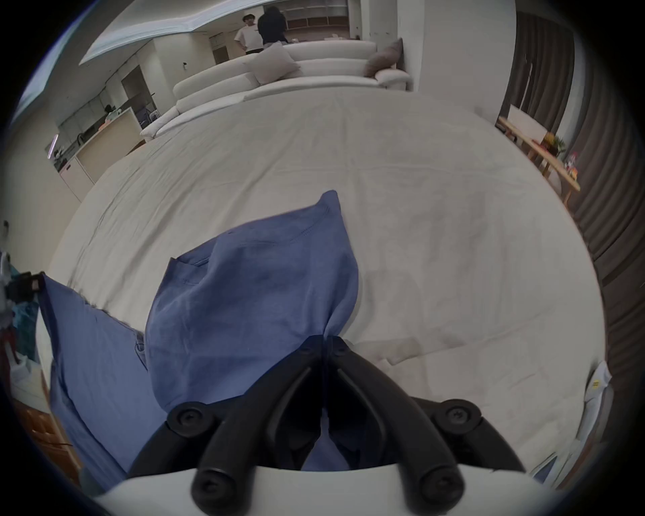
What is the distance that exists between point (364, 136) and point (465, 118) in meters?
0.396

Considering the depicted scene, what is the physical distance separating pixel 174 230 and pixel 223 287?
0.092 metres

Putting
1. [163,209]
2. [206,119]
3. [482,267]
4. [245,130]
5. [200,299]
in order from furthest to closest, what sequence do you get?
[206,119]
[245,130]
[163,209]
[200,299]
[482,267]

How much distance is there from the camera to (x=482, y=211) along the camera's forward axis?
0.159 m

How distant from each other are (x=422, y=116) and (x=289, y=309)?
0.451 m

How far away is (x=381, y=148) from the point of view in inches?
8.70

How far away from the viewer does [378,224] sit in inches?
6.20

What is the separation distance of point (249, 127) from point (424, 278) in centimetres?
39.5

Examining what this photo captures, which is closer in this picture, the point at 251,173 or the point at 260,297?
the point at 260,297

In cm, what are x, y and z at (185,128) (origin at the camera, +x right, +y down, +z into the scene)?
(-45.7, -43.5, 43.4)

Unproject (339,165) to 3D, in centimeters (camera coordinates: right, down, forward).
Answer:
(2.0, -10.7, 20.4)

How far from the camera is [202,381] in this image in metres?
0.141

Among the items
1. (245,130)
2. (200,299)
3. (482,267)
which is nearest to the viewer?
(482,267)

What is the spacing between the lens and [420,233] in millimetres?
151

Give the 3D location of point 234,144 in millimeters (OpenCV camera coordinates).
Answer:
(-150, -195, 268)

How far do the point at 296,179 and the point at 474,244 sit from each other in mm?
192

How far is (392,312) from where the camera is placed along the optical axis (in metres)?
0.121

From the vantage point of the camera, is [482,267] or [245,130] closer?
[482,267]

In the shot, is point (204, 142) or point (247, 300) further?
point (204, 142)

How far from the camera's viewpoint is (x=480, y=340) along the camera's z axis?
10.2cm

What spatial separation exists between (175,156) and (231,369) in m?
0.426

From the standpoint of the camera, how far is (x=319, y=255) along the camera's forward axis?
188mm

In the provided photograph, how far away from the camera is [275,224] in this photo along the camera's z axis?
0.697ft
